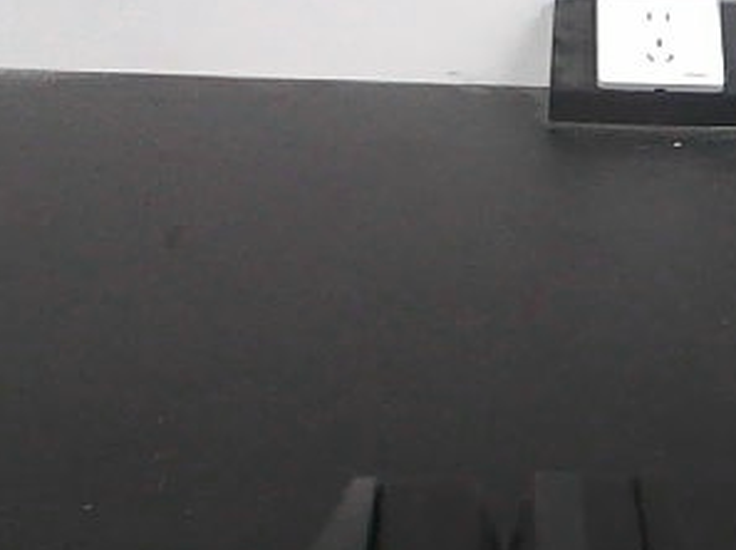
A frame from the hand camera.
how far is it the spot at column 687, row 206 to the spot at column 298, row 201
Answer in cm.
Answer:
~21.6 cm
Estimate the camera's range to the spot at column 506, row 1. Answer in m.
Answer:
Approximately 0.866 m.
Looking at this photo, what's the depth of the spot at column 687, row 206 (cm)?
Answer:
66.8 cm or so.
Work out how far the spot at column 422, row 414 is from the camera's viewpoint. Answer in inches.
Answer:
Roughly 18.7 in.
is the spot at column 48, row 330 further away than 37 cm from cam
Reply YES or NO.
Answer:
YES
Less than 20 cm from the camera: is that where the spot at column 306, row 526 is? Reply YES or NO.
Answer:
NO
